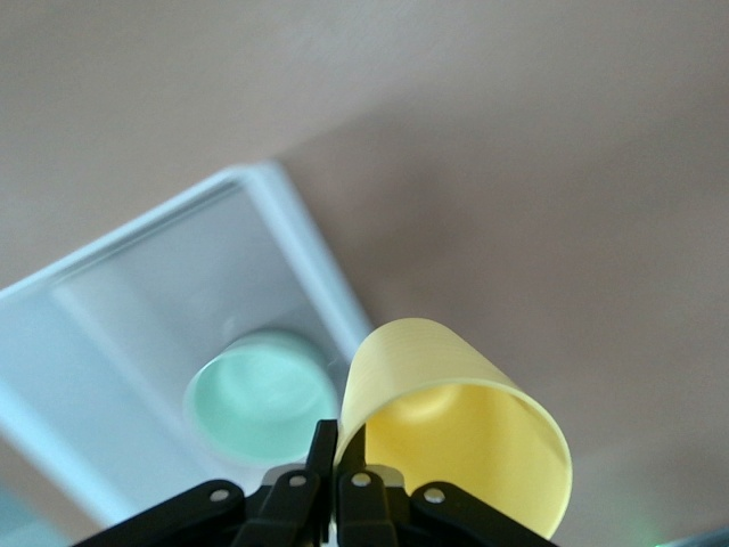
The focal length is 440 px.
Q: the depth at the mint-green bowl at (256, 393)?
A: Its depth is about 16.4 inches.
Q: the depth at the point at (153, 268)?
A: Its depth is about 14.3 inches.
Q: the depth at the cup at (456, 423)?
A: Its depth is about 8.3 inches.
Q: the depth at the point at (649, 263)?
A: Its depth is about 14.7 inches.
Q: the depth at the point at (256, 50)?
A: Its depth is about 11.9 inches.
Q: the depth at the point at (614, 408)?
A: Its depth is about 17.2 inches.
